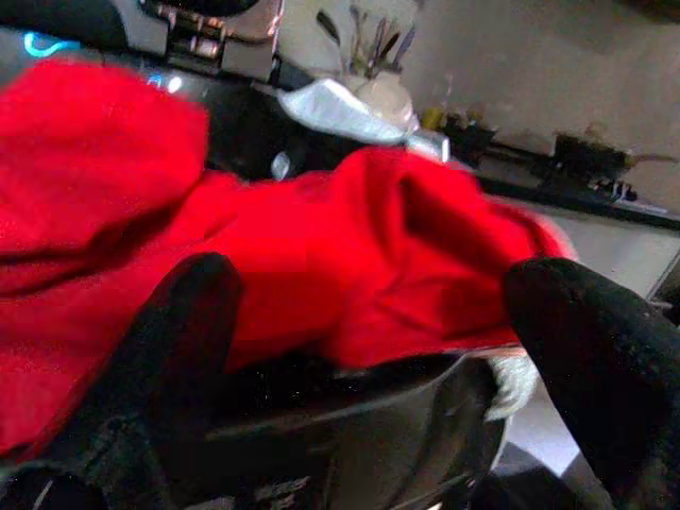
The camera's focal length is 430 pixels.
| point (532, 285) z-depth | 8.9 cm |
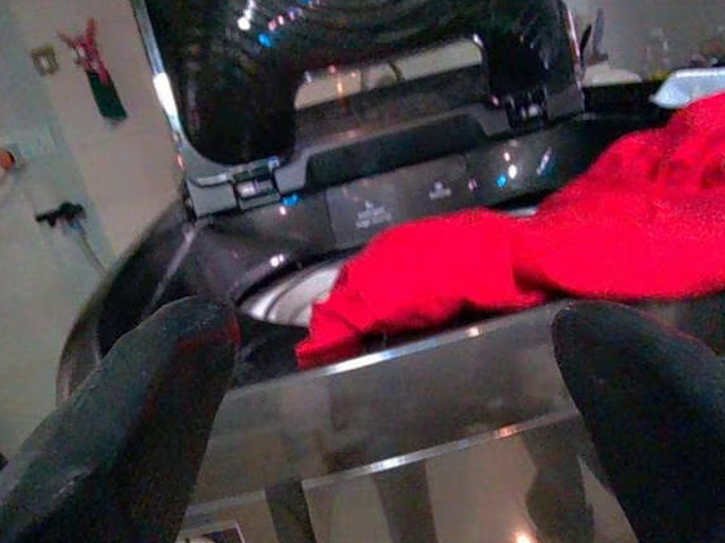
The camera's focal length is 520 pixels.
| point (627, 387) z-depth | 8.0 cm |
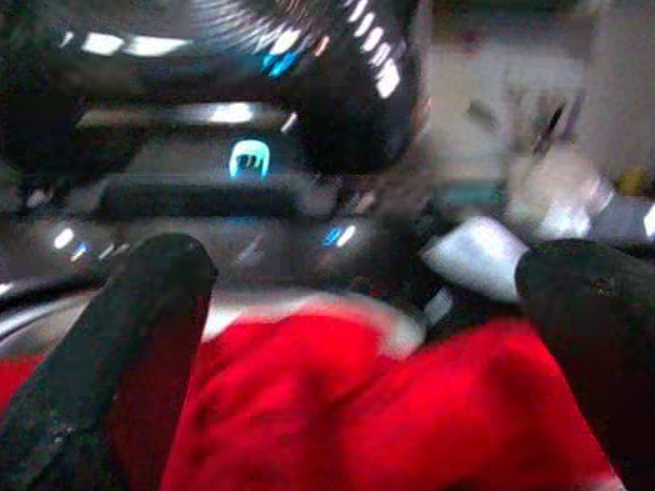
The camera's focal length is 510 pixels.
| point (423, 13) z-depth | 48.6 cm |
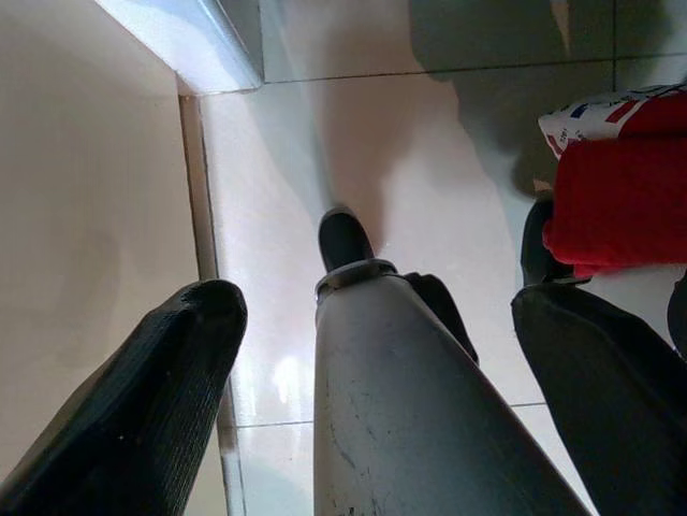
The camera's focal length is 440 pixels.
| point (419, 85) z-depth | 57.5 cm |
